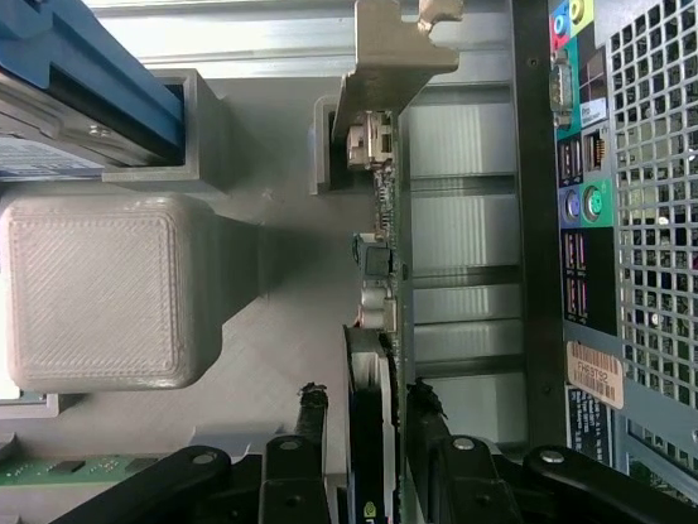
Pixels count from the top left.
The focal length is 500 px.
The estimated depth of the thin card seen at column 383, row 269 from the camera is 13.7 centimetres.
The estimated depth of the silver end bracket seen at column 395, row 48 from the camera is 8.8 centimetres.
The estimated depth of the spot at pixel column 383, row 264 from the camera is 13.7 centimetres.
The estimated depth of the spot at pixel column 191, row 224 from the camera is 7.1 centimetres.
The estimated depth of the spot at pixel column 659, row 506 from the camera is 8.2 centimetres.
The estimated depth of the spot at pixel column 145, row 446 from the camera is 21.0 centimetres.
Depth comparison of the spot at pixel column 327, row 30 and the spot at pixel column 670, row 167: the farther is the spot at pixel column 327, row 30.
